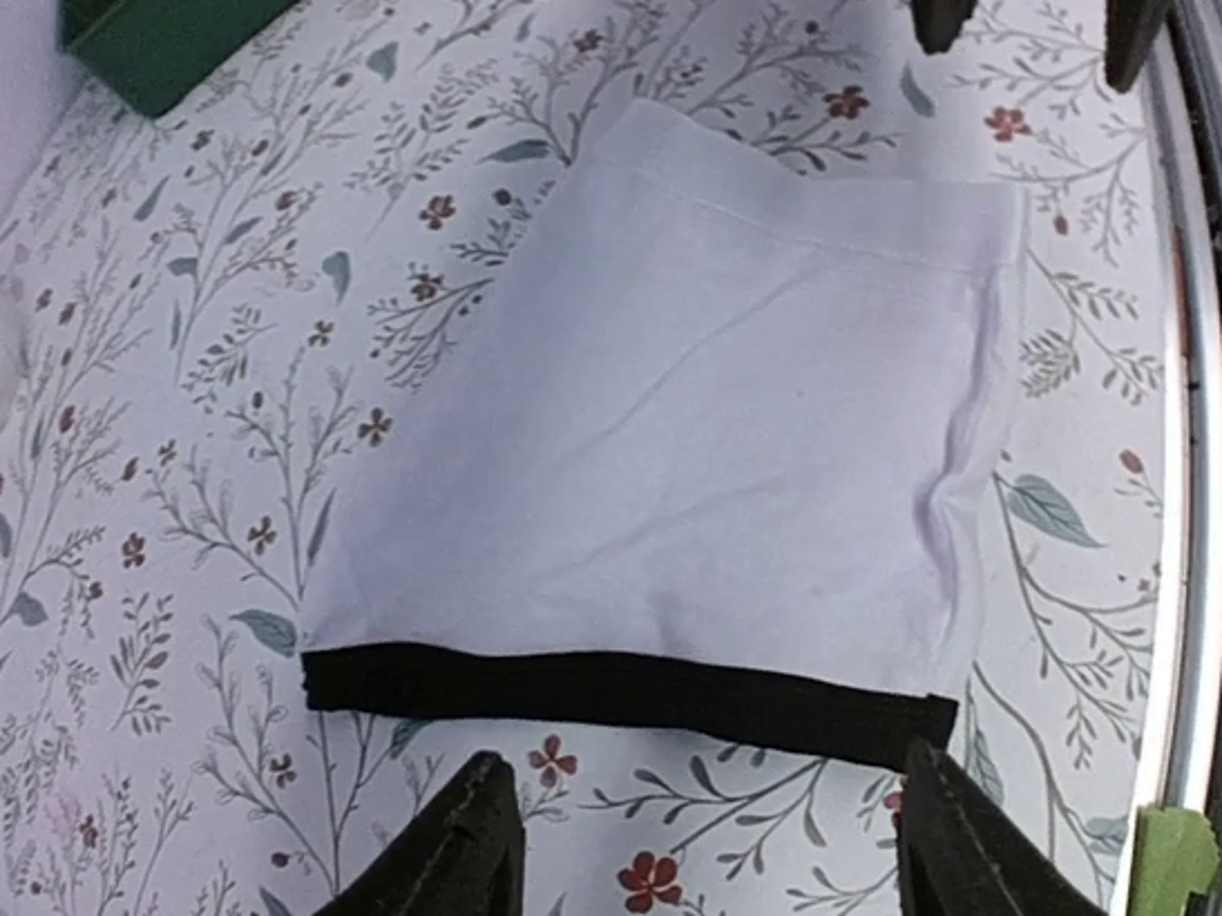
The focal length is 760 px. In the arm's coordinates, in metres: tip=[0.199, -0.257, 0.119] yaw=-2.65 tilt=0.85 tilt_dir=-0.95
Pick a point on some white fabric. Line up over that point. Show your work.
White fabric: at (722, 403)
Where the gripper would land: (763, 752)
Gap right in the picture ≈ -0.013 m
Gap up in the picture ≈ 0.101 m
Picture right, in the arm's axes = (cos(yaw), sin(yaw)) = (cos(-2.65), sin(-2.65)) = (-0.882, -0.472)
Picture up, in the arm's axes = (-sin(yaw), cos(yaw)) = (0.472, -0.882)
Move = gap right * picture right + gap up * picture up = -0.013 * (-0.882, -0.472) + 0.101 * (0.472, -0.882) = (0.059, -0.083) m
Target = tip + move = (0.199, -0.257) + (0.059, -0.083) = (0.258, -0.340) m
Length of the move = sqrt(0.059^2 + (-0.083)^2) = 0.102 m
Lined up before moving (within 0.02 m)? 0.102 >= 0.02, so no
